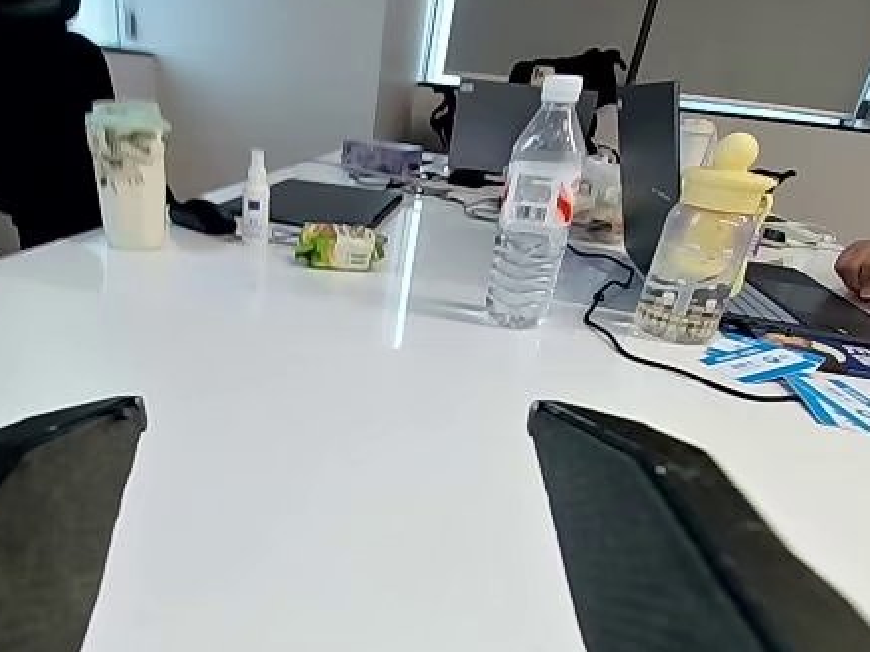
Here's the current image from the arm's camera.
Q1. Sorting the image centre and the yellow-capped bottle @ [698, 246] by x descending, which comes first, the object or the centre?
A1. the object

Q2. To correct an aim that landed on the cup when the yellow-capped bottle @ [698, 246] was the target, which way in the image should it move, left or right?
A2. right

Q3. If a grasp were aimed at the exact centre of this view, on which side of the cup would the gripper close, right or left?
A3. right

